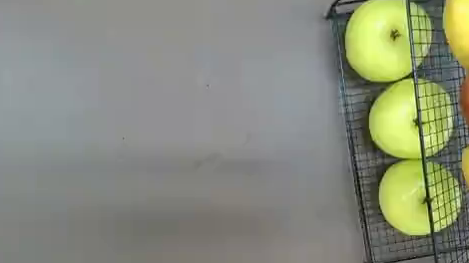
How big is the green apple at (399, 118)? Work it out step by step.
Physical span ~ 10.7 cm
Endpoints: (369, 118), (453, 118)
Apparent span = 453 - 369 = 84 px
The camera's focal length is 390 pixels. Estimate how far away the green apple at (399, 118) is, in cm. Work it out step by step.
Depth = focal length * physical span / apparent span = 390 * 10.7 / 84 = 49.7 cm
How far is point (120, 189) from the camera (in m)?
0.591
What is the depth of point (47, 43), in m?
0.561
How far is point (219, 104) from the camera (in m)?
0.575
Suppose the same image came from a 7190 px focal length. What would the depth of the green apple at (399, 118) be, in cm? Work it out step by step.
Depth = focal length * physical span / apparent span = 7190 * 10.7 / 84 = 915.9 cm
